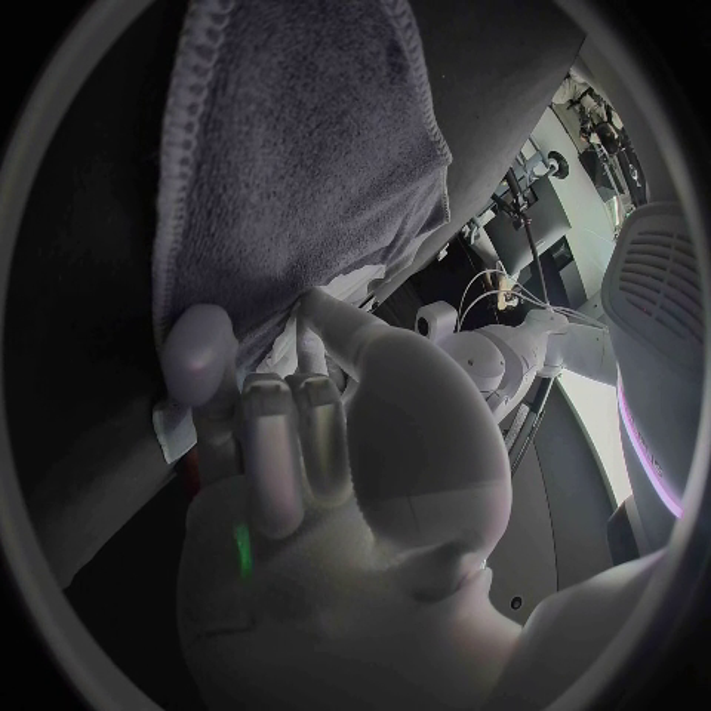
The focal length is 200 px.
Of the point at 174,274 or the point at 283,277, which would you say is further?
the point at 283,277

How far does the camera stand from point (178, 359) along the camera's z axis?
45 mm

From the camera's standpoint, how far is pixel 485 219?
3.092 ft

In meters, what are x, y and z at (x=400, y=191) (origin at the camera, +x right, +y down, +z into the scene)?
(0.026, -0.067, 0.088)

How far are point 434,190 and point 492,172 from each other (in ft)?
0.653

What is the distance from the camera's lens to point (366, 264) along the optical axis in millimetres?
169

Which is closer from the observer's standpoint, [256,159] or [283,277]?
[256,159]

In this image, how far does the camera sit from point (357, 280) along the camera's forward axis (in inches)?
7.29

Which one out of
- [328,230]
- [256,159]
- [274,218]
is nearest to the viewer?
[256,159]

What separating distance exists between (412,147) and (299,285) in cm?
7.7

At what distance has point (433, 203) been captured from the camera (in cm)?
15.0

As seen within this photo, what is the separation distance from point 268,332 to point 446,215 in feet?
0.607

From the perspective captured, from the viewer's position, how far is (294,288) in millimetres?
103

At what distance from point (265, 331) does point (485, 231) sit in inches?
53.13

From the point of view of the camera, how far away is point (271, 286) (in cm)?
8.6

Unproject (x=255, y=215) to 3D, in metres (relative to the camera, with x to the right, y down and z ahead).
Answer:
(-0.027, -0.033, 0.049)

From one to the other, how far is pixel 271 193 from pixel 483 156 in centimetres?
21.9

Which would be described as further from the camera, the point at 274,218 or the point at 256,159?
the point at 274,218

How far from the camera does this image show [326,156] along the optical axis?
49mm

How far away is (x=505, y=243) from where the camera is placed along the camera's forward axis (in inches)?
36.06

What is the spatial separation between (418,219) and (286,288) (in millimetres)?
131

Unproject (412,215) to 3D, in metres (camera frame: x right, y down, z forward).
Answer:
(0.048, -0.086, 0.135)

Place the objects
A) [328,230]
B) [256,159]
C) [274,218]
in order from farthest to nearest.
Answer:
1. [328,230]
2. [274,218]
3. [256,159]
